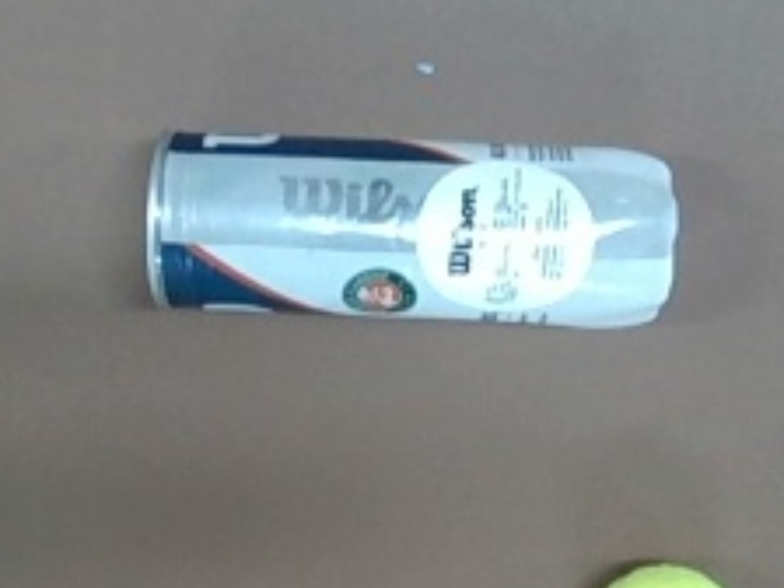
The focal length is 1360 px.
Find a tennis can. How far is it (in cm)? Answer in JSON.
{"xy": [334, 225], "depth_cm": 53.4}
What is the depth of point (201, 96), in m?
0.595
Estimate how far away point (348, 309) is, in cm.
55.4
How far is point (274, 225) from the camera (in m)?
0.533
